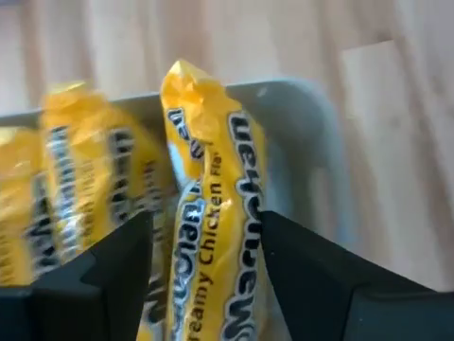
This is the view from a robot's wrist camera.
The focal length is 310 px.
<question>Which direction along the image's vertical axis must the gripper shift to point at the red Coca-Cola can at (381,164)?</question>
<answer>I can't answer that: there isn't a red Coca-Cola can in the photo.</answer>
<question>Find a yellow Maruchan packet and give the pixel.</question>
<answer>(212,180)</answer>
